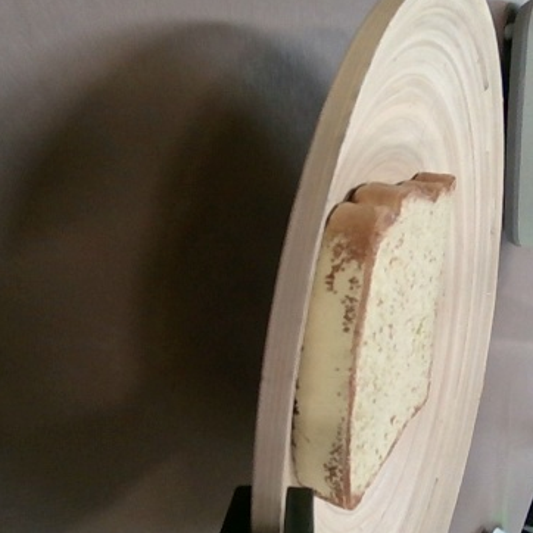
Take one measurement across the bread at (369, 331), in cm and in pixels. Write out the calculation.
Real size ~ 10.6 cm
Endpoints: (346, 508), (389, 185)
Apparent size = sqrt((389 - 346)**2 + (508 - 185)**2) = 326 px
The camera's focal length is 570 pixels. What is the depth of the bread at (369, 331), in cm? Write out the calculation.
Depth = focal length * real size / apparent size = 570 * 10.6 / 326 = 18.5 cm
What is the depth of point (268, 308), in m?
0.256
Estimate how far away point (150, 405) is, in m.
0.201
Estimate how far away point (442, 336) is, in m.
0.304
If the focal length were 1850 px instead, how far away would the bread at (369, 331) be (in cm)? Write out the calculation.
Depth = focal length * real size / apparent size = 1850 * 10.6 / 326 = 60.2 cm
